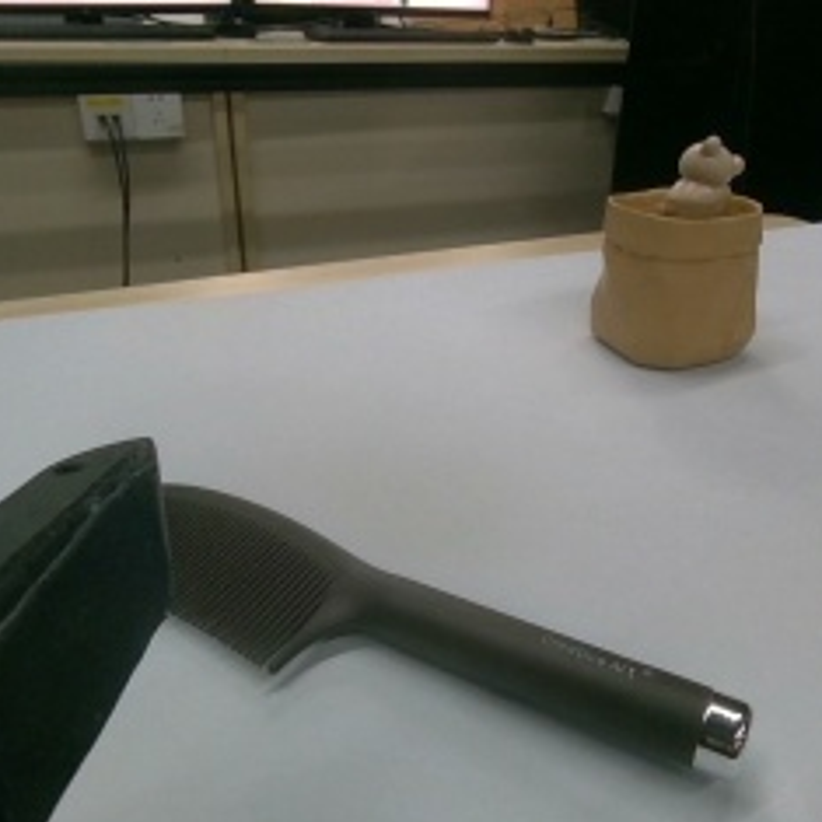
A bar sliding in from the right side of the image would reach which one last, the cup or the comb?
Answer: The comb.
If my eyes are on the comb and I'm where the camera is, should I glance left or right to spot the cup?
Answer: Right.
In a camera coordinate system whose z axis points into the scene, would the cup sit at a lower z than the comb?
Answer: No.
